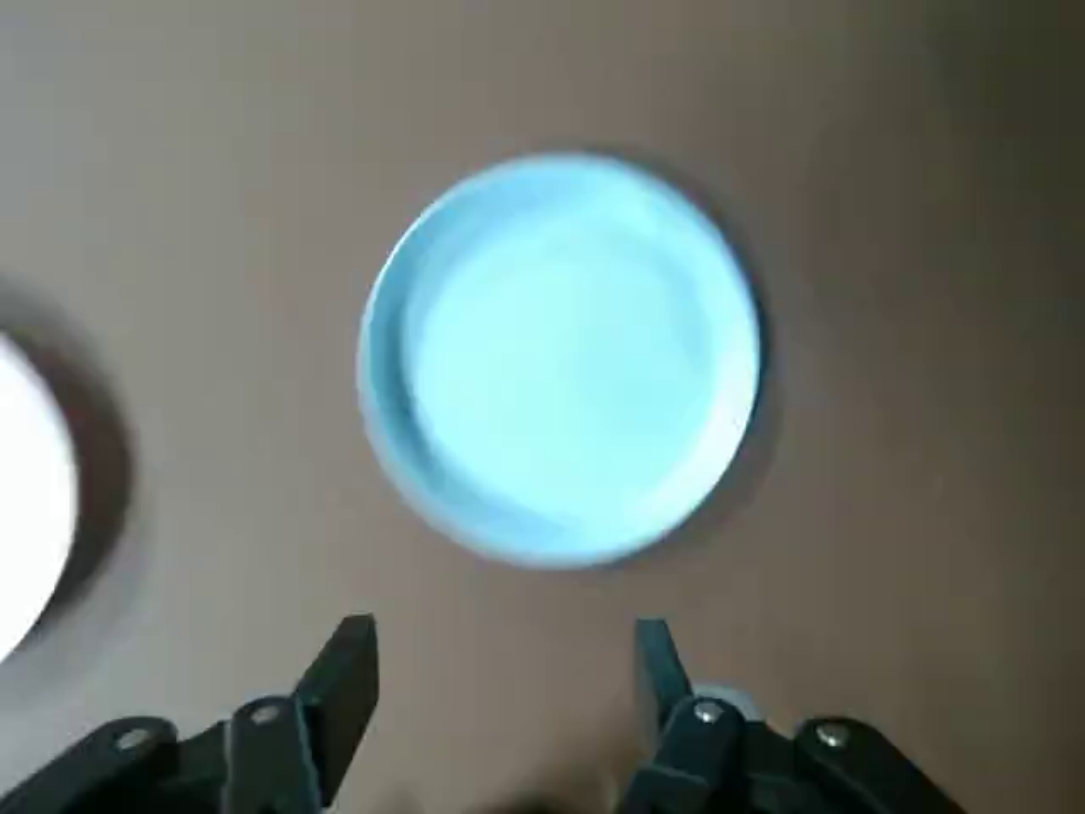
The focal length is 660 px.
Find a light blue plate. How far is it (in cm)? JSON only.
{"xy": [560, 356], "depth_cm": 32.0}
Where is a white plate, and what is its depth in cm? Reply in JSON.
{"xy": [39, 487], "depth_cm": 28.7}
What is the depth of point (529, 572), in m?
0.32
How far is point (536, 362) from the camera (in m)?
0.32
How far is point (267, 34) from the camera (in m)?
0.30
